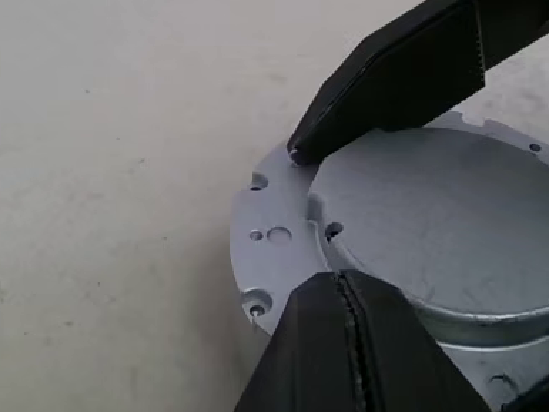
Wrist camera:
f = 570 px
| distance camera to point (372, 127) | 5.3 in |
| distance camera to point (100, 399) | 4.9 in |
| closer one (point (378, 261), point (427, 166)) | point (378, 261) |
| point (240, 76) distance from viewpoint | 8.9 in |
| point (355, 60) or point (84, 197) nearer camera | point (355, 60) |
